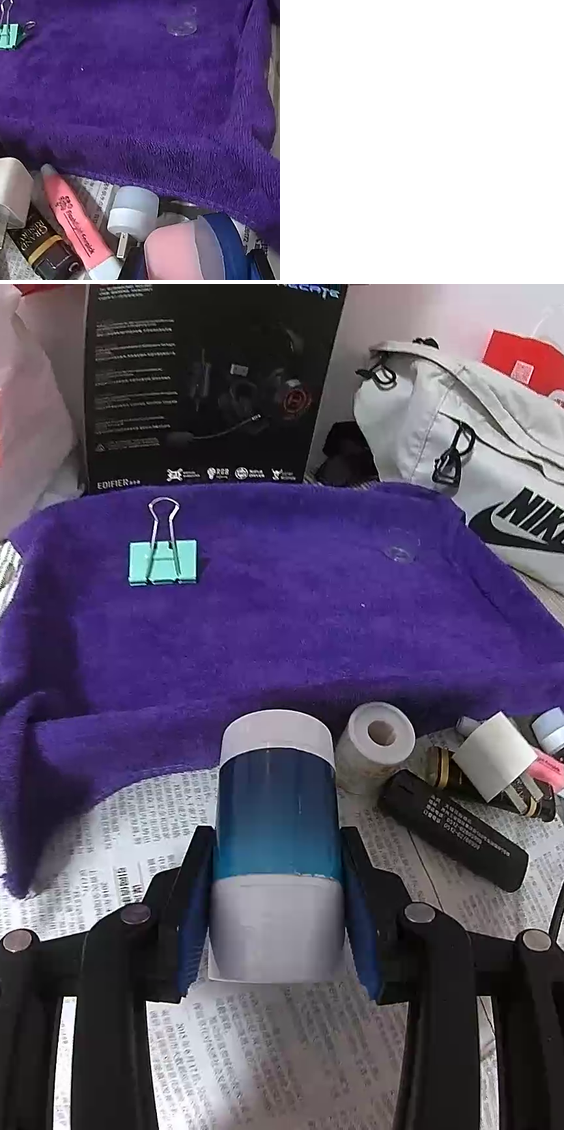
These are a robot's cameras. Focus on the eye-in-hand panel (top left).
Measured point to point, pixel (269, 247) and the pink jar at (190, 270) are 0.059 metres apart.
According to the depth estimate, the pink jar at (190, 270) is 0.103 metres from the camera.
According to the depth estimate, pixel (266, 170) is 0.128 metres from the camera.
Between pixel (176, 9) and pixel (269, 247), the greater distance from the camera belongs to pixel (176, 9).
